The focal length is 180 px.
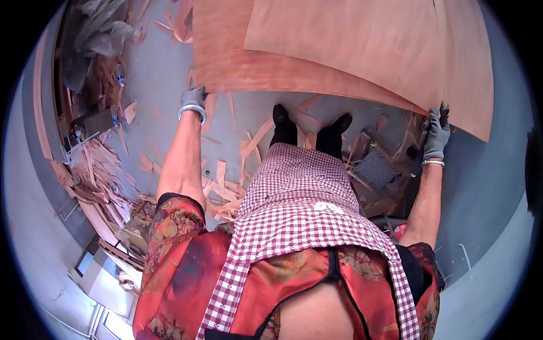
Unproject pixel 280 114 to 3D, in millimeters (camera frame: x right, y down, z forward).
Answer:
(44, -351, 1037)

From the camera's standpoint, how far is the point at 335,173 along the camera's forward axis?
0.603 metres

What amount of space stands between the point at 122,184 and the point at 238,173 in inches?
74.12

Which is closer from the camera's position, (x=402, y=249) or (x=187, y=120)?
(x=402, y=249)

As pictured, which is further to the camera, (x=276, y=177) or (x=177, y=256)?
(x=276, y=177)

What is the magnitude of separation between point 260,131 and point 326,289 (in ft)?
3.483

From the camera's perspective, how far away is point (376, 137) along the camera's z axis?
3.426ft

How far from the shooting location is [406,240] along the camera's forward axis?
26.2cm

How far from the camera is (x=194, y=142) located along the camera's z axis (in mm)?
336

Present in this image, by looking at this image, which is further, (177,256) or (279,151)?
(279,151)

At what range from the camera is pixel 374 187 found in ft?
3.297

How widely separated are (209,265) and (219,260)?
0.015 m

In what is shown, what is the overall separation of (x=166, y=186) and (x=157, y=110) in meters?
1.301

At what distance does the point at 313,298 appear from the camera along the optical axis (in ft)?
0.468

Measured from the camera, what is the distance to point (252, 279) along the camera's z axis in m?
0.158

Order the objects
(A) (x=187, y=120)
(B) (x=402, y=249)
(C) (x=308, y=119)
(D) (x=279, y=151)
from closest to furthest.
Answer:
(B) (x=402, y=249)
(A) (x=187, y=120)
(D) (x=279, y=151)
(C) (x=308, y=119)

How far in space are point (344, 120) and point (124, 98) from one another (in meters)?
1.866

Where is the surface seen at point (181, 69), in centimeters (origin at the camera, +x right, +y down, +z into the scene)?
(-65.4, -72.5, 95.9)

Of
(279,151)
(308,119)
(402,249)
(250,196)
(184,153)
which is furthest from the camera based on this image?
(308,119)

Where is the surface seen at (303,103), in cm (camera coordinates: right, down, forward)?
(18.9, -42.7, 103.8)

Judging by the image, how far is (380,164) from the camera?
0.909 metres

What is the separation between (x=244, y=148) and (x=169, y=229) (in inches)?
40.96

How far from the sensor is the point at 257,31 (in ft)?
1.196
